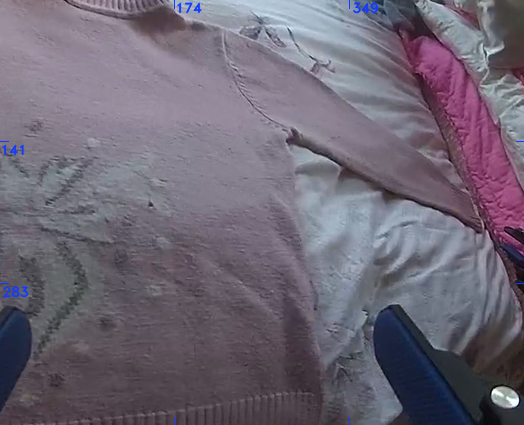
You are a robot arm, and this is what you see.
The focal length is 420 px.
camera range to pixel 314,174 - 51.8 centimetres
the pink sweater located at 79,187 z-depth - 32.7 centimetres
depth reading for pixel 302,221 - 46.3 centimetres
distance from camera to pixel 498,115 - 75.5 centimetres
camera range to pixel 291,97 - 56.1 centimetres
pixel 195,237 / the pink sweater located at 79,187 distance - 11.2 centimetres
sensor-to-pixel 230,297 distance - 37.2 centimetres
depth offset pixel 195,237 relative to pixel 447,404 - 28.7 centimetres
